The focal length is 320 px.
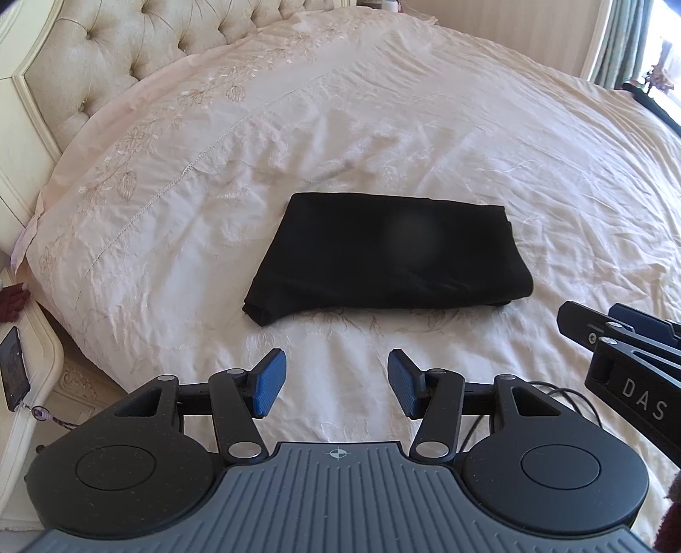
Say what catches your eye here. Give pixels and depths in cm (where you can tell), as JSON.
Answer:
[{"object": "black pants", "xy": [382, 251], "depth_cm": 36.5}, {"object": "cream nightstand", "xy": [15, 441]}, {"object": "cream embroidered bedspread", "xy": [489, 141], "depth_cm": 50.9}, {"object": "phone", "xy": [13, 368]}]

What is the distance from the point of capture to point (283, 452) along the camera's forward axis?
0.199 ft

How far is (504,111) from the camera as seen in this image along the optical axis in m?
0.592

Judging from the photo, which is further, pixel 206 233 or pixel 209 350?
pixel 206 233

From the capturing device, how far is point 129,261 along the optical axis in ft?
1.145

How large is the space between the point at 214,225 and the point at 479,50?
1176 mm

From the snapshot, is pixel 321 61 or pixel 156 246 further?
pixel 321 61

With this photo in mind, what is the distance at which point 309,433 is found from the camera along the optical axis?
257 millimetres

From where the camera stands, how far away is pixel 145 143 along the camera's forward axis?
0.413 meters

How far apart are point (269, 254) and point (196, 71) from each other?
561 mm

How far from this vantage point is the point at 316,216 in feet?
1.288

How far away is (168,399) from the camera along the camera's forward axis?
0.079 m

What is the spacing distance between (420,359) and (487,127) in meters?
0.518

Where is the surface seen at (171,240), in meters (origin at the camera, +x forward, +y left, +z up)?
(0.379, 0.221, 0.059)

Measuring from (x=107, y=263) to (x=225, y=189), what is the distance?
0.204m

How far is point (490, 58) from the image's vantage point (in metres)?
0.835

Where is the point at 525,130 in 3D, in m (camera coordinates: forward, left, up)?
(0.547, -0.419, 0.340)

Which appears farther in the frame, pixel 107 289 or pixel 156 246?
pixel 156 246
